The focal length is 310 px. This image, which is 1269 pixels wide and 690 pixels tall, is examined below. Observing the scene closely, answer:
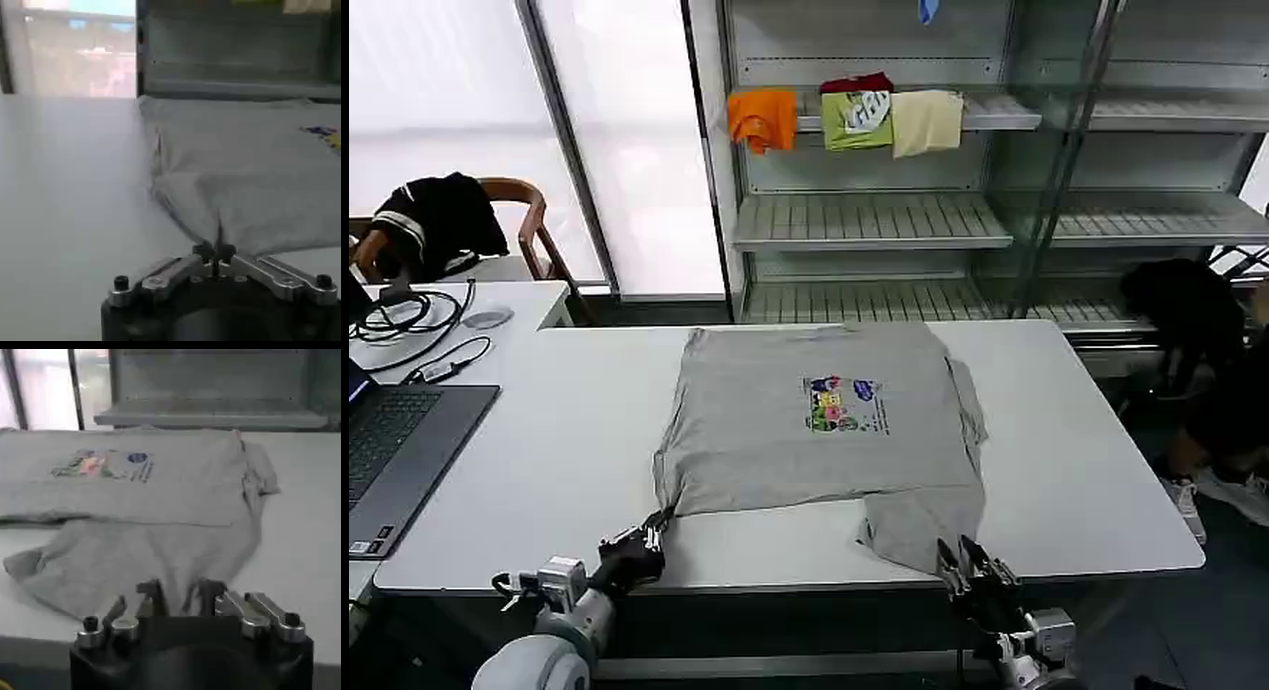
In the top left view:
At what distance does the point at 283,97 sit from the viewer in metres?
1.233

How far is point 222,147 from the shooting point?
0.409 metres

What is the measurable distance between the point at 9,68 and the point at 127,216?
5.609ft

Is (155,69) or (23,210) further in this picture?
(155,69)

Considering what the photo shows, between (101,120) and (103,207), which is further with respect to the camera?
(101,120)

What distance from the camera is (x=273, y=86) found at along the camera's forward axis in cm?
118.7

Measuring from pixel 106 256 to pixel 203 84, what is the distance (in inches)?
40.58

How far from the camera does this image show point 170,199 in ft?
0.936

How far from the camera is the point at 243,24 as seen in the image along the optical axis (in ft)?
4.703

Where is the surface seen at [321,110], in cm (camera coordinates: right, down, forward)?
(31.6, -12.5, 61.7)

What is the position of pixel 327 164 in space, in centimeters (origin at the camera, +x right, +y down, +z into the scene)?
(20.1, -0.8, 37.5)

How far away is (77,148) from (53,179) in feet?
0.267

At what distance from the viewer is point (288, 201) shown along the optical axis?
28.9 centimetres

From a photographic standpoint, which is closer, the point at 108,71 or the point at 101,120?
the point at 101,120

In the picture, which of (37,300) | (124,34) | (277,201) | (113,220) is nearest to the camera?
(37,300)

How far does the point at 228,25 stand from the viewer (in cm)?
143.0

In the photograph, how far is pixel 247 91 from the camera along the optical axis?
1184 millimetres

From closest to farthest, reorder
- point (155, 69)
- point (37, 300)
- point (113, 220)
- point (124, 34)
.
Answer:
point (37, 300) → point (113, 220) → point (155, 69) → point (124, 34)

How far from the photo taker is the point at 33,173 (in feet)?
1.076

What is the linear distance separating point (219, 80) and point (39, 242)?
3.584 ft

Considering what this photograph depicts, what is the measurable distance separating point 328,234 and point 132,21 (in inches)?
62.39

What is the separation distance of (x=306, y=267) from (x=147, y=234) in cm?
12.2

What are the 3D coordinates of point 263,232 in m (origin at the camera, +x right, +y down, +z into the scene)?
(0.076, 0.051, 0.243)
